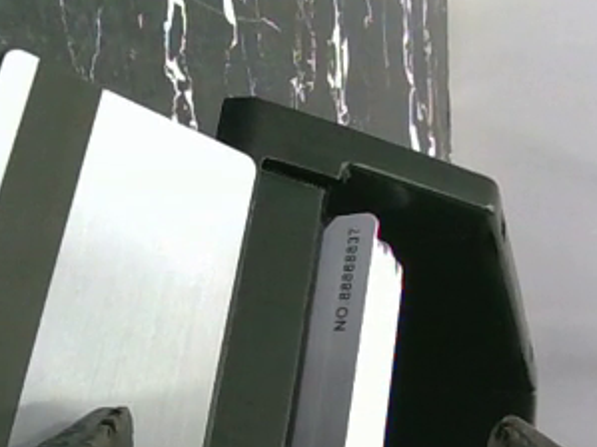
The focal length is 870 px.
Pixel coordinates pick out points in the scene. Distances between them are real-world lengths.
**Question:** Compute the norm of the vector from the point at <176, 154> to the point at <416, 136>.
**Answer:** approximately 33.4 centimetres

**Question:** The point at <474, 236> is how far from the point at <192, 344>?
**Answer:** approximately 8.6 centimetres

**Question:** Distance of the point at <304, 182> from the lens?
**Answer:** approximately 19.2 centimetres

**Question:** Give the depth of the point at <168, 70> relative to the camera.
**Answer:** approximately 22.3 centimetres

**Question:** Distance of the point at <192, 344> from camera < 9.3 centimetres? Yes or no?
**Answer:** no

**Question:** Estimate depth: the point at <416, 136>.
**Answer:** approximately 49.4 centimetres

